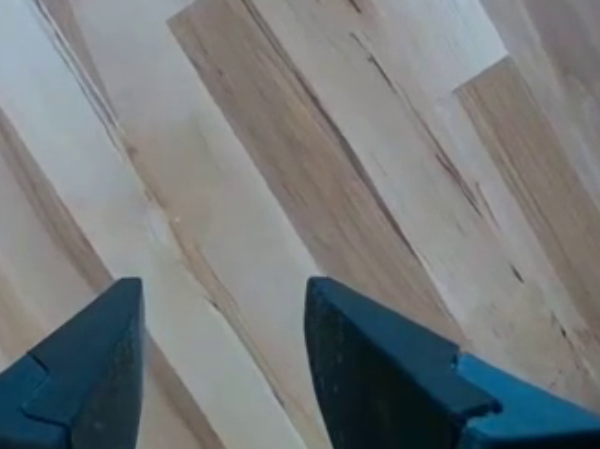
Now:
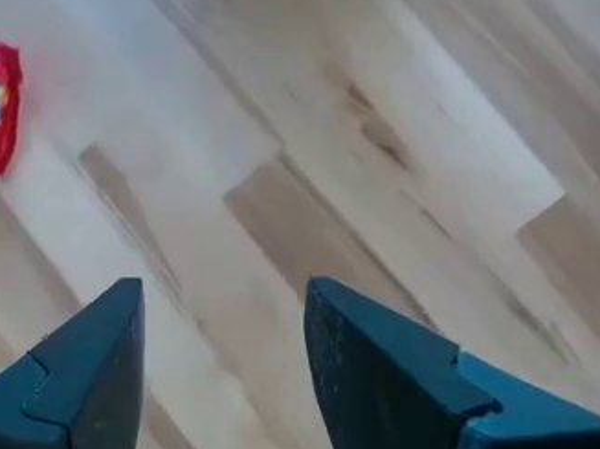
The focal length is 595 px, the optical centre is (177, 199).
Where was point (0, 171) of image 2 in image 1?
out of view
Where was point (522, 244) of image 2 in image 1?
[460, 101]
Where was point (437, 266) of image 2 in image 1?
[375, 115]
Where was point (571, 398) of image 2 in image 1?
[480, 254]
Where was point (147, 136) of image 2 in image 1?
out of view
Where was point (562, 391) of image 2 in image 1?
[473, 247]
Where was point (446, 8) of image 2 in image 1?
out of view
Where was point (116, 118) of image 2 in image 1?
out of view
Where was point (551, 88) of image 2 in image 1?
out of view
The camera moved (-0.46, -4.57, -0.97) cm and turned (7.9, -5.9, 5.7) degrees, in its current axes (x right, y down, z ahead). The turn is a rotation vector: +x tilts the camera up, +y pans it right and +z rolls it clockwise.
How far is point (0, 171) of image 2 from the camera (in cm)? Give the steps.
Match in image 1: out of view, so can't triangulate
Depth by eye ≈ 30.5 cm
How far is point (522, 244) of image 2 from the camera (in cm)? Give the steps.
Match in image 1: (460, 101)
Lens distortion: small
With the camera's turn undone = (460, 101) rotated by (-7.9, 5.9, -5.7) degrees = (526, 149)
Parallax in y = 149 - 244 = -95 px
Pixels from centre = 149 - 199 = -50 px
Depth = (focal length · move down - pixels from centre · move ahead) / parallax = (595 · (-4.57) - (-50) · (-0.97)) / (-95) = (-2719.15 - 48.5) / (-95) = -2767.65 / (-95) = 29.1 cm
